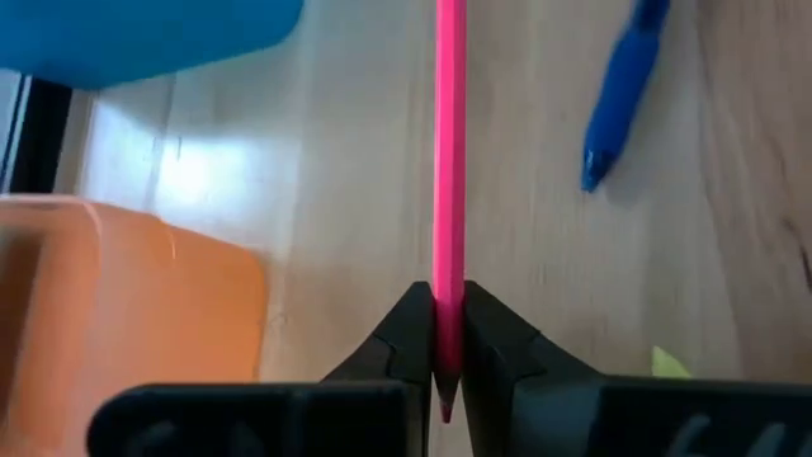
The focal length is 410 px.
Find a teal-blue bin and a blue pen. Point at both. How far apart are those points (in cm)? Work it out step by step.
Teal-blue bin: pixel (140, 31), depth ≈ 17.4 cm
Blue pen: pixel (623, 88), depth ≈ 11.7 cm
Difference across the image ≈ 18.2 cm
Depth difference = 17.4 − 11.7 = 5.7 cm
Total distance = √(difference across the image² + depth difference²) = √(18.2² + 5.7²) = 19.1 cm
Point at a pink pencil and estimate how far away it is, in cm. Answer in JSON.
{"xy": [449, 151], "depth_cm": 9.3}
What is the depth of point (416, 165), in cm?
14.5
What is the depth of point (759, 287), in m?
0.100
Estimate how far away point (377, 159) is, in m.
0.153
